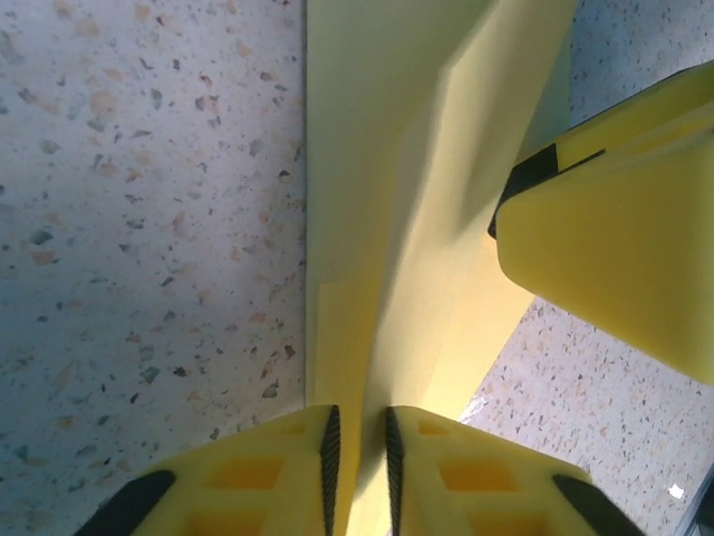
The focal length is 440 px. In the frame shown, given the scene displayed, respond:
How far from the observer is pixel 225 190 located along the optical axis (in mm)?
90

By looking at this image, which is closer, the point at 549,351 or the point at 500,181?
the point at 500,181

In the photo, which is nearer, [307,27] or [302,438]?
[302,438]

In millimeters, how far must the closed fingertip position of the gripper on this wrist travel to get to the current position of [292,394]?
20

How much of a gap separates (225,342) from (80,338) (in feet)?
0.09

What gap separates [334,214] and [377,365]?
3.5 centimetres

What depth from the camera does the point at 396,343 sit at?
0.10 metres

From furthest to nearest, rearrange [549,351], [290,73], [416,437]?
[549,351] → [290,73] → [416,437]

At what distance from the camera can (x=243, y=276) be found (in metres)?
0.09

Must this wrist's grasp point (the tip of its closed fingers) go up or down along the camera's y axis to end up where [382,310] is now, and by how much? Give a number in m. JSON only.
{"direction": "up", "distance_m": 0.025}

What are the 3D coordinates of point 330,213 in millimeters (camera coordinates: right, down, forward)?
(-6, -12, 98)

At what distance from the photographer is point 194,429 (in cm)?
9.2

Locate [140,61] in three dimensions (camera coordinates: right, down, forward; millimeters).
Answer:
(-40, -38, 79)

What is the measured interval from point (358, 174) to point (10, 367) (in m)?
0.07

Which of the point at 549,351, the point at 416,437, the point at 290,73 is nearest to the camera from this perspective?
the point at 416,437

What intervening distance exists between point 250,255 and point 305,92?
0.126ft

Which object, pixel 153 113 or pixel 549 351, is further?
pixel 549 351

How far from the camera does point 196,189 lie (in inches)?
3.42

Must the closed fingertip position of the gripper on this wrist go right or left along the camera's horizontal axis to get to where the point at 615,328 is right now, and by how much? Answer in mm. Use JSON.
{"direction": "right", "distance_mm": 40}

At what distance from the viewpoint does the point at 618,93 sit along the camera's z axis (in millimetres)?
162

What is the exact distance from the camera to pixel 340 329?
101 mm

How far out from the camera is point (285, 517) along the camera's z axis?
53mm

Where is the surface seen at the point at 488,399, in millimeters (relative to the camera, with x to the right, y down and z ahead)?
(43, 43, 141)

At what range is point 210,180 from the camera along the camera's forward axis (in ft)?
0.29

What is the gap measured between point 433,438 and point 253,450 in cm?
3.0

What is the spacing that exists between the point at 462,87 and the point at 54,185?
0.08 m

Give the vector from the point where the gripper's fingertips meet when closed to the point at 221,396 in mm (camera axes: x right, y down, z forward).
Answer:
(-31, -6, 1)
